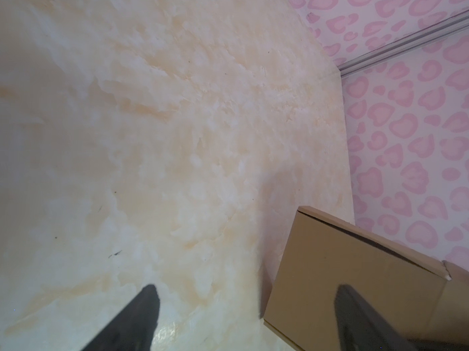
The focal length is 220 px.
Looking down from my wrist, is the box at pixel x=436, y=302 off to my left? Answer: No
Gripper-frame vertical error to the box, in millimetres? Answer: down by 105
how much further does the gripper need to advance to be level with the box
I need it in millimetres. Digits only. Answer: 68
